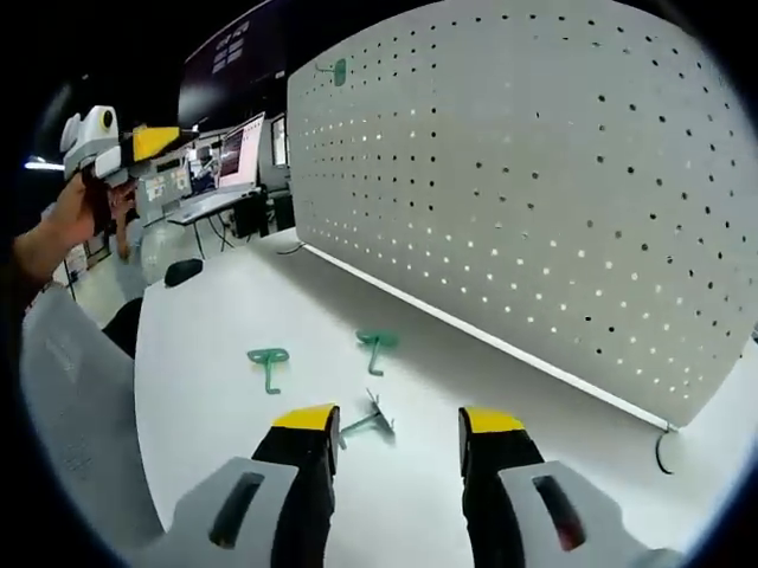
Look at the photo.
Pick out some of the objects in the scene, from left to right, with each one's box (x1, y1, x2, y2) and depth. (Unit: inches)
- green pegboard hook: [248, 348, 289, 394], 8.6 in
- green pegboard hook: [338, 389, 394, 450], 7.2 in
- green pegboard hook: [356, 330, 399, 376], 9.8 in

